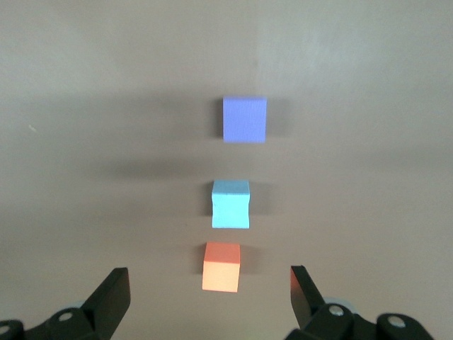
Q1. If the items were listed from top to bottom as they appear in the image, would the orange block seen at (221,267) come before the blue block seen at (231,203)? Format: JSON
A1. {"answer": "no"}

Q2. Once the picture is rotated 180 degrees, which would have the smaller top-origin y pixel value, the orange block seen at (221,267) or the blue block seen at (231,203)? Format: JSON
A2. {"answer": "the orange block"}

